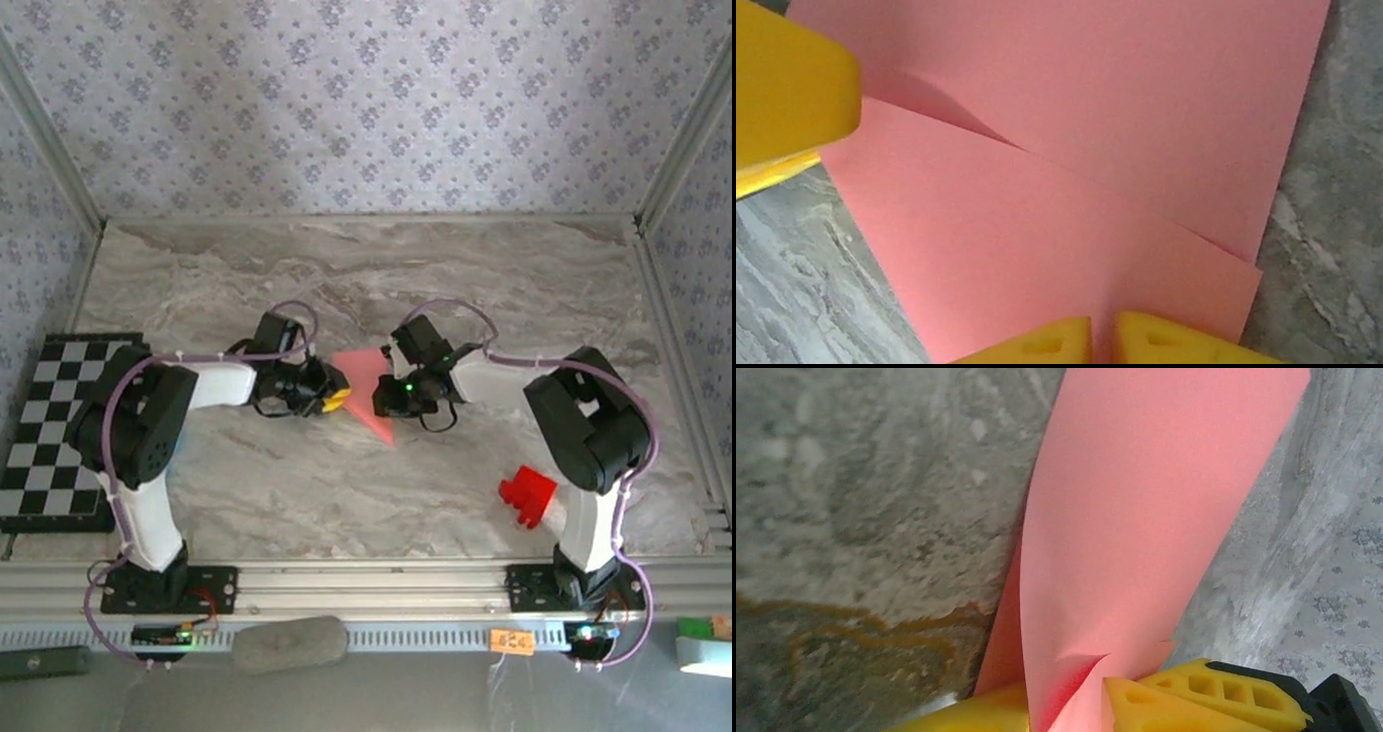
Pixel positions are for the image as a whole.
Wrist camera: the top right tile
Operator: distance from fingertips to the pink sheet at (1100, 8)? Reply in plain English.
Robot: Straight-line range from the fingertips to the pink sheet at (1100, 8): 5.6 centimeters.
